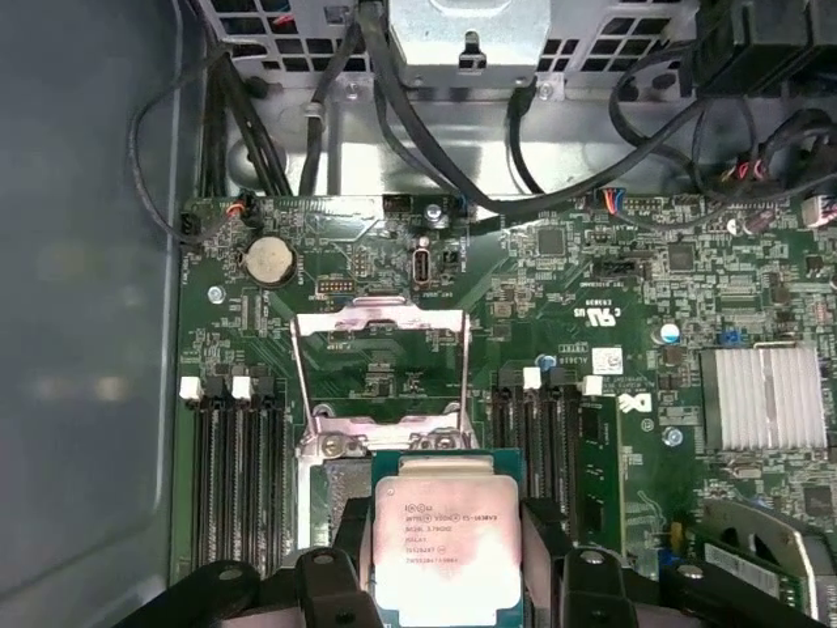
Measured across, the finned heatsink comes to 46 mm.
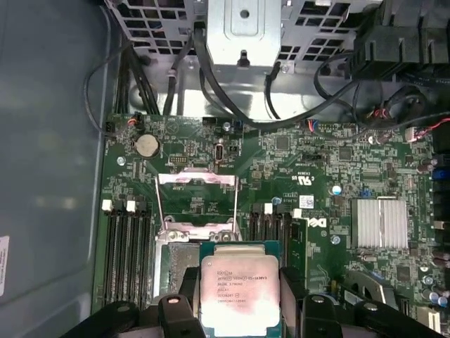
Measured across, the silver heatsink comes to 47 mm.
